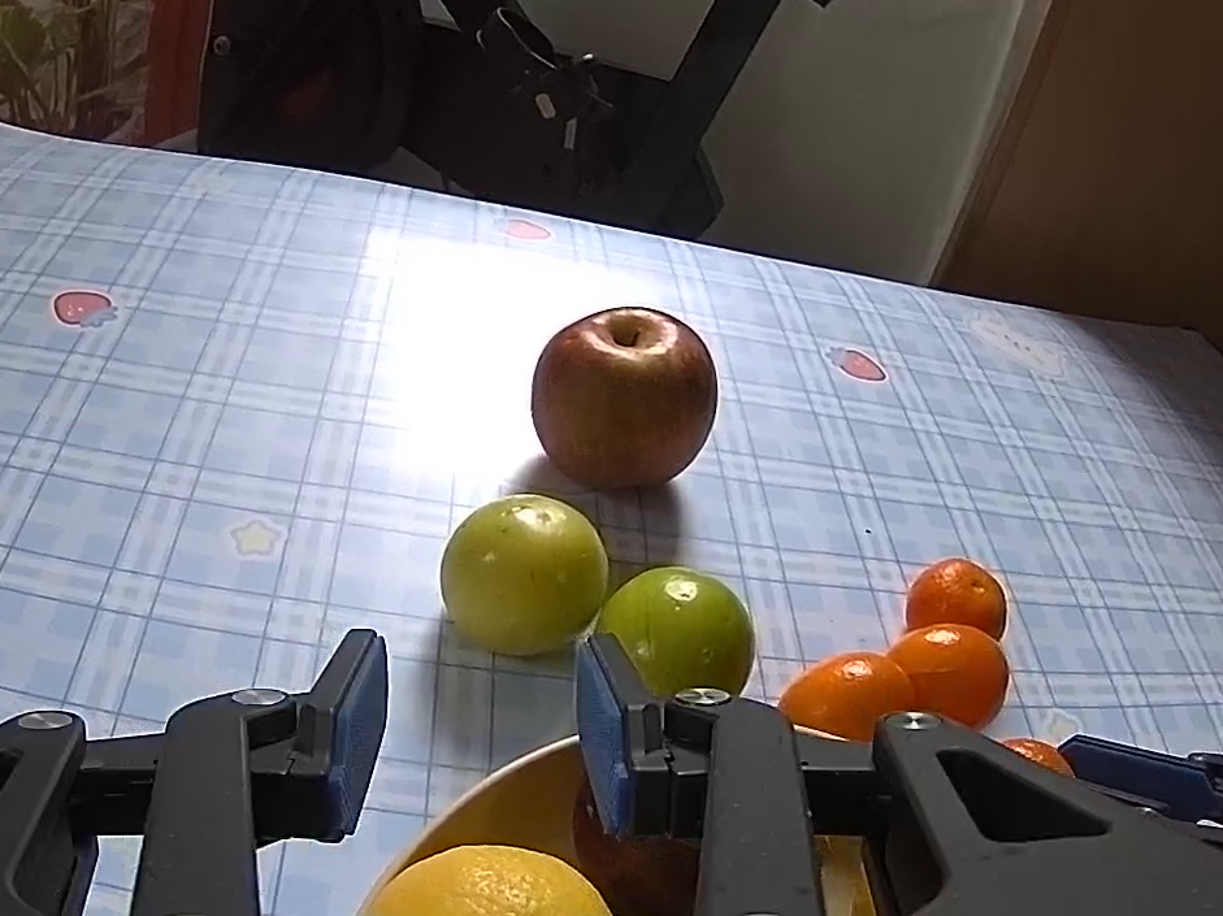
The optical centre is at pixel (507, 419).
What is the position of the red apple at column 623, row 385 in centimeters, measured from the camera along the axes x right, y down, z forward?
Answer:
4.5, -1.1, 31.1
